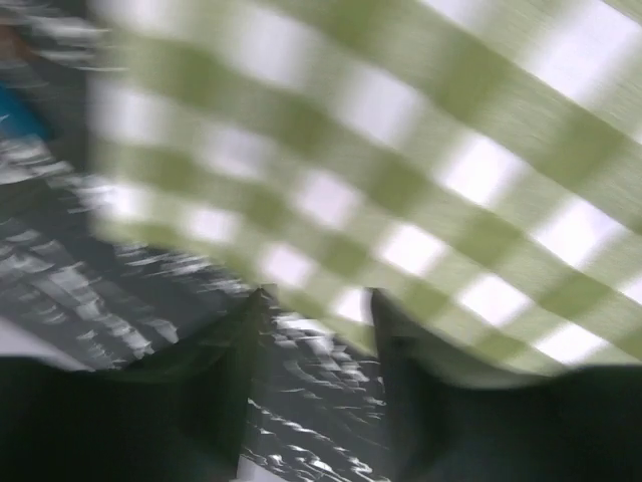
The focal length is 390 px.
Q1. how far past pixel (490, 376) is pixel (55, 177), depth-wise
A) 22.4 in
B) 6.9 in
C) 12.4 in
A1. B)

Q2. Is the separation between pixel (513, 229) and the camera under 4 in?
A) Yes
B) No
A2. B)

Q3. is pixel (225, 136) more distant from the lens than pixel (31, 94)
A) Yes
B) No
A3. B)

